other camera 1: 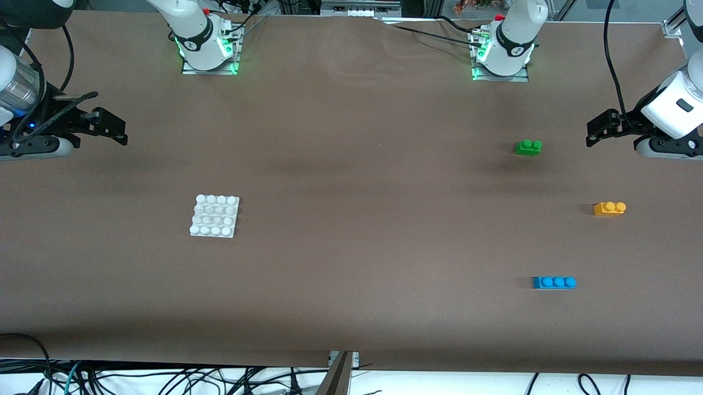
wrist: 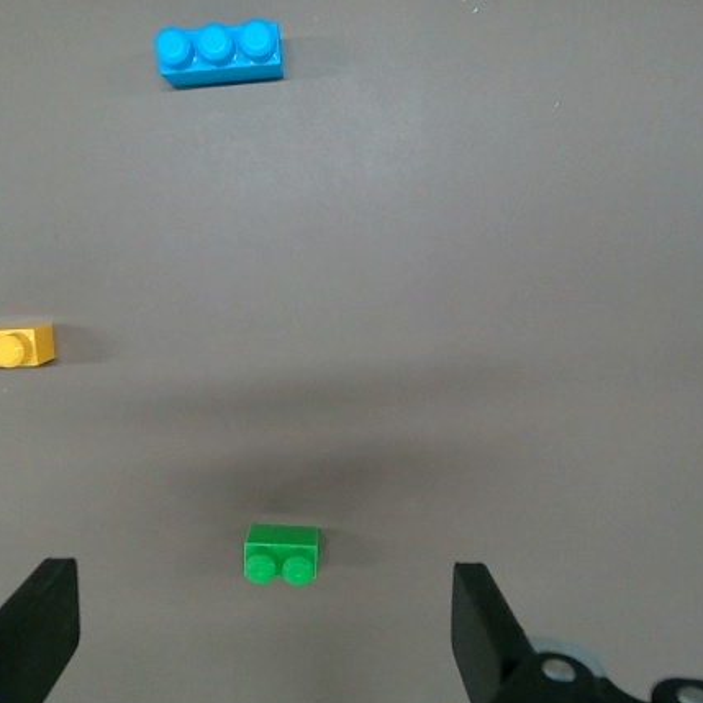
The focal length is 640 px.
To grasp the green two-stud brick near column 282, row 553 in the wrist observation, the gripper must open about 6cm.
